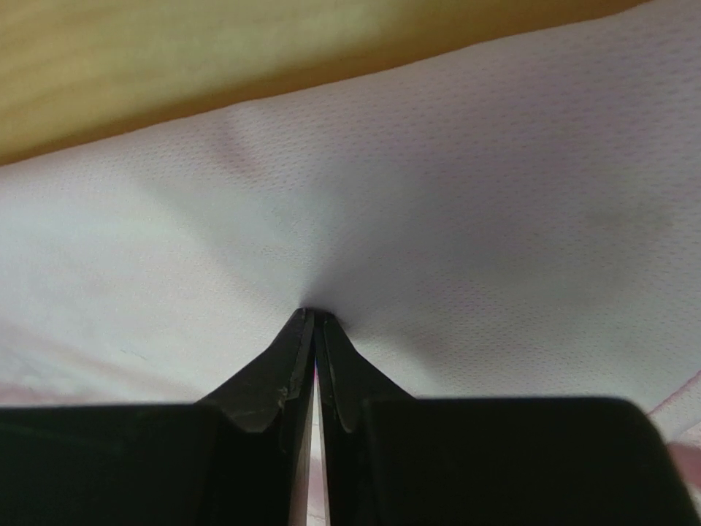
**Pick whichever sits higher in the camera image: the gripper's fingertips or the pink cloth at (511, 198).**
The pink cloth at (511, 198) is higher in the camera image.

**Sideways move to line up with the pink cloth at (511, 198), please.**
Something like 4.2 cm right.

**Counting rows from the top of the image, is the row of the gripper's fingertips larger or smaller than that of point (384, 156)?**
The row number is larger for the gripper's fingertips.

